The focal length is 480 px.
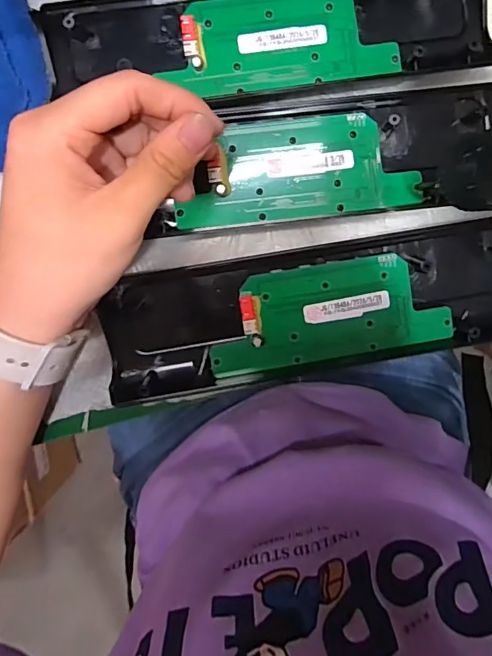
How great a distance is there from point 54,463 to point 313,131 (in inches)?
37.22

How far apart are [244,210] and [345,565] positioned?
194mm

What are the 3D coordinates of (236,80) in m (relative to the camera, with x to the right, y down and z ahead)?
(-0.005, -0.137, 0.244)

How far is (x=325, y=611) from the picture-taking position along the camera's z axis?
25.6 cm

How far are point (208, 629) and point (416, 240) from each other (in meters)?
0.22

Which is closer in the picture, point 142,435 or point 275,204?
point 275,204

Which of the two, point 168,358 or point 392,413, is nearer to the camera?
point 168,358

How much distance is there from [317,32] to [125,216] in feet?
0.51

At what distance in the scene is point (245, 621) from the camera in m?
0.26

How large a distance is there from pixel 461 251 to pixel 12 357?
0.23 metres

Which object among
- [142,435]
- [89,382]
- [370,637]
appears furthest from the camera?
[142,435]

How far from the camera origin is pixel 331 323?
271 millimetres

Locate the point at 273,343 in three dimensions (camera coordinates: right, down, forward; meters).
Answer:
(0.017, 0.006, 0.274)

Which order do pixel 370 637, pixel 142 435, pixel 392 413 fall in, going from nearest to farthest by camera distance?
1. pixel 370 637
2. pixel 392 413
3. pixel 142 435

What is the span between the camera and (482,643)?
0.715 feet

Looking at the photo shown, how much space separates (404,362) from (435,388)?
0.132ft

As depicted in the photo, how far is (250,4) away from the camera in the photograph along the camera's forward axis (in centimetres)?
23.7

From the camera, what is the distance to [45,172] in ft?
0.59

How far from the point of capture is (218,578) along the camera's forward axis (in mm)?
287

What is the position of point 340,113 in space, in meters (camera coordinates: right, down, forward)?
(0.054, -0.122, 0.249)

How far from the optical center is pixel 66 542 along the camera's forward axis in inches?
46.40

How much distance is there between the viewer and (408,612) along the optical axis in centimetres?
23.9

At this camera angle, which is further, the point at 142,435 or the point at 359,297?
the point at 142,435
